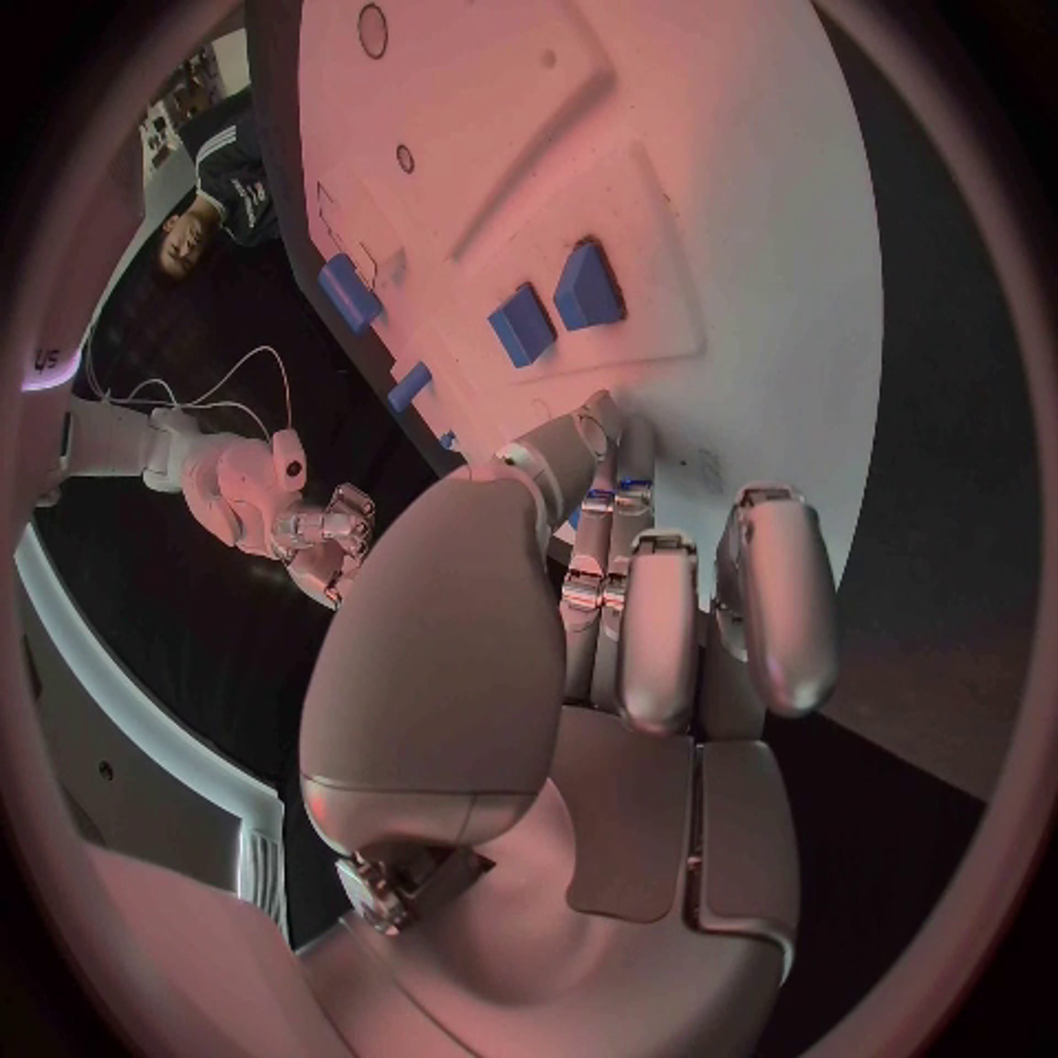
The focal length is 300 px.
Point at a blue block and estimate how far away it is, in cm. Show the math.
Pixel: (523, 325)
Endpoints: (509, 301), (538, 354)
Apparent size = sqrt((538 - 509)^2 + (354 - 301)^2) = 60 px
Actual size: about 2.1 cm
Distance = focal length * actual size / apparent size = 300 * 2.1 / 60 = 10.5 cm
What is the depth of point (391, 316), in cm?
23.2
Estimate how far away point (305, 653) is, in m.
1.05
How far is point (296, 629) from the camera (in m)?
1.01
